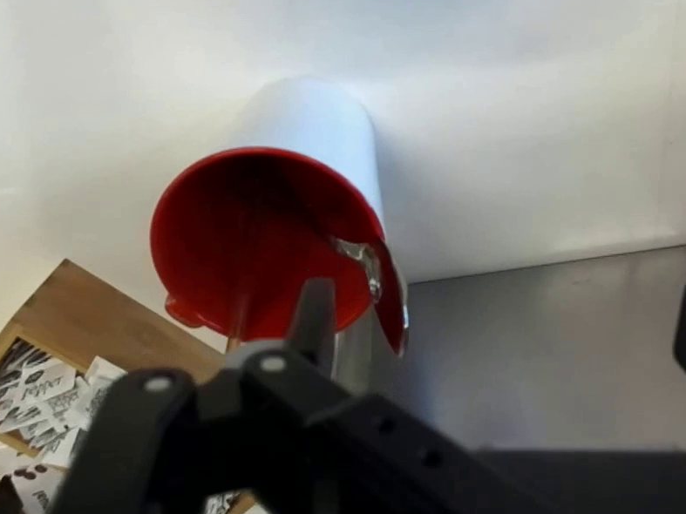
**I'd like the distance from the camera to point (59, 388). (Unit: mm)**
around 355 mm

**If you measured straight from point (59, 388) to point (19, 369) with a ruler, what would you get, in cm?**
around 2.8 cm

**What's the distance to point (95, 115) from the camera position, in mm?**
around 341 mm

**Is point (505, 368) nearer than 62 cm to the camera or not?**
yep

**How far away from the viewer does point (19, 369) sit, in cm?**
around 36.4 cm

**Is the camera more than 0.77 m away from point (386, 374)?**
nope

